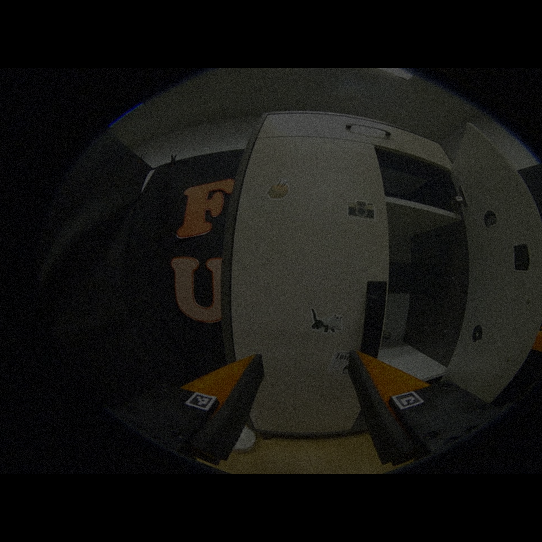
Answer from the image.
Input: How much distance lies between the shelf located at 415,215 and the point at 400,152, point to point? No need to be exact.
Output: 187 mm
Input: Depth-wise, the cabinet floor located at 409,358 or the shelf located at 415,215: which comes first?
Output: the shelf
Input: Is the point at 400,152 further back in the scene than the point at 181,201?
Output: nope
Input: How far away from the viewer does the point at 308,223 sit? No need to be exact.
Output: 271 mm
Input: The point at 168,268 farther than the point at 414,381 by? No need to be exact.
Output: 700 mm
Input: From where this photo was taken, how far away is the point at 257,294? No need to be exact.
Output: 285 mm
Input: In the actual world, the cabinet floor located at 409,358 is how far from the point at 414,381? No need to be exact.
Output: 504 mm
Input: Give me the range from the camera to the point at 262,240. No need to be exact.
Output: 284 mm
